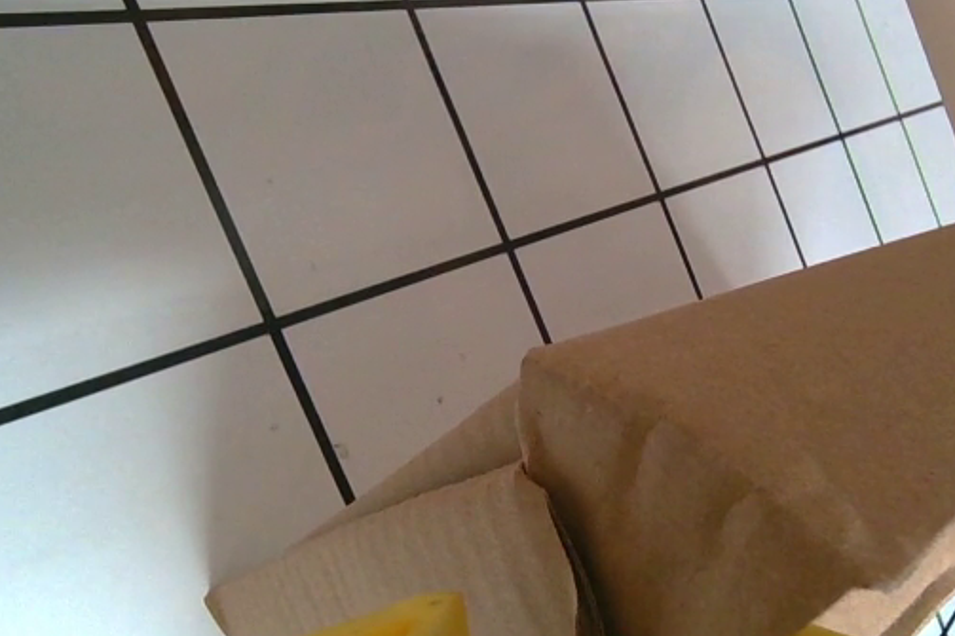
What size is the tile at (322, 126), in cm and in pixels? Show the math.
Actual span: about 9.4 cm
Edge pixels: (278, 19), (385, 279)
Span in the image = sqrt((385 - 278)^2 + (279 - 19)^2) = 281 px
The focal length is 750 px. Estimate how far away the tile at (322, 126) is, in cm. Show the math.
Distance = focal length * actual span / span in the image = 750 * 9.4 / 281 = 25.1 cm
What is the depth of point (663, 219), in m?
0.357
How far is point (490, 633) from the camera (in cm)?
10.9
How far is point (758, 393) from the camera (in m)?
0.093
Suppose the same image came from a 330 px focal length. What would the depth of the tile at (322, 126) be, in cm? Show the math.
Distance = focal length * actual span / span in the image = 330 * 9.4 / 281 = 11.0 cm
